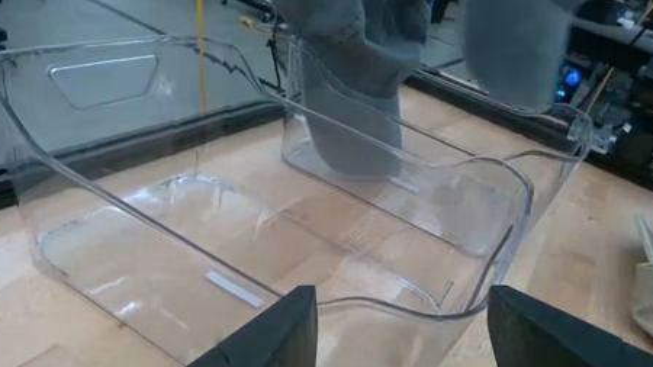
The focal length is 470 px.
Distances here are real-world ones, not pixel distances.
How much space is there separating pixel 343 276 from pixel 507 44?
0.607ft

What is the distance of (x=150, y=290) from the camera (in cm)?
27.3

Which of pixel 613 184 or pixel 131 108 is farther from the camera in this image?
pixel 613 184

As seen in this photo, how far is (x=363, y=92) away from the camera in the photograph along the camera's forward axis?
37.0 cm

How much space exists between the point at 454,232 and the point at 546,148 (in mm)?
352

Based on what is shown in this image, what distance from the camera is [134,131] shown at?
0.367 meters

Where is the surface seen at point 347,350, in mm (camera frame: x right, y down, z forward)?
(12, 96, 264)

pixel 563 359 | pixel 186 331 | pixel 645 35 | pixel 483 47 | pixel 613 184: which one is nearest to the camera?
pixel 563 359

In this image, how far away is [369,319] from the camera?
289mm

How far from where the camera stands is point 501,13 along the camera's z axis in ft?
0.950

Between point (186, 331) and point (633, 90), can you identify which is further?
point (633, 90)

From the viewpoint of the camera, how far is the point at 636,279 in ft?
1.144

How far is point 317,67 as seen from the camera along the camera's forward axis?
38.0cm

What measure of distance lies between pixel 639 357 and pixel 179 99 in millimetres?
377

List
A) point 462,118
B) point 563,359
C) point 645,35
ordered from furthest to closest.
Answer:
point 645,35
point 462,118
point 563,359

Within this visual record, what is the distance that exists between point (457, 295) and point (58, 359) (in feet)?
0.808

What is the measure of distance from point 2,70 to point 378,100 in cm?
24.0

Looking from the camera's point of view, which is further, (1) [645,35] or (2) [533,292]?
(1) [645,35]

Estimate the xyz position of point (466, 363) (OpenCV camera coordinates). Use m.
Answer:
(0.085, 0.109, 0.274)

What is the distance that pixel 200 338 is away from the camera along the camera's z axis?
0.823 feet

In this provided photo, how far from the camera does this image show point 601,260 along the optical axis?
1.372 ft

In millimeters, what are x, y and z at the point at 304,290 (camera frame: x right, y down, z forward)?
(-5, 24, 103)

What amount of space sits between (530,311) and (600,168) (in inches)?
26.32
